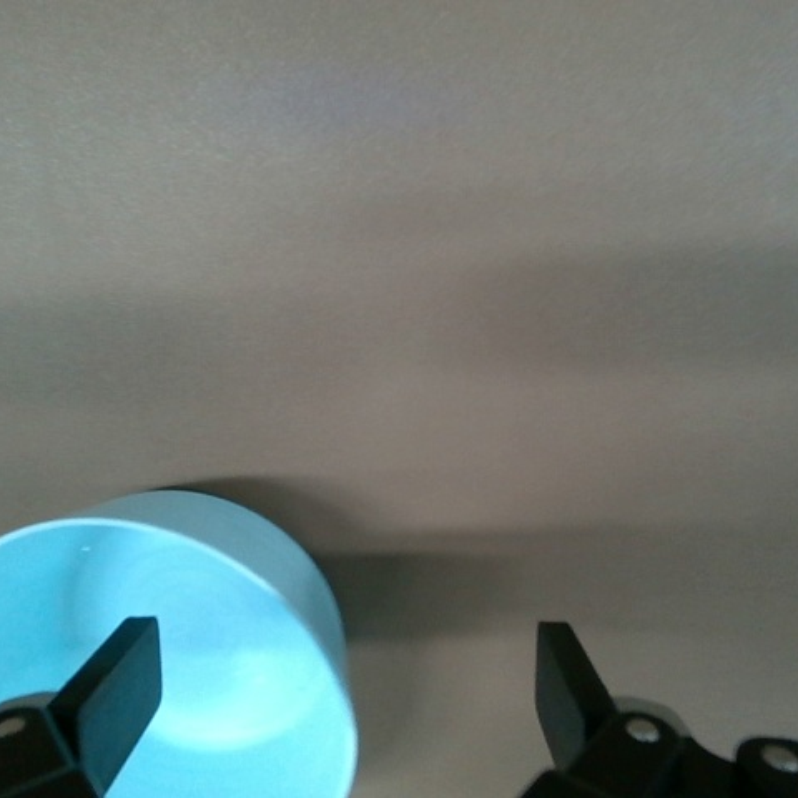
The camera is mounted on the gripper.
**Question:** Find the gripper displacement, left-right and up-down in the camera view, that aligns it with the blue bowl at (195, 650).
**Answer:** 0.055 meters to the left, then 0.027 meters down.

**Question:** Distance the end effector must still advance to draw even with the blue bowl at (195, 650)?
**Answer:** Approximately 0.043 meters.

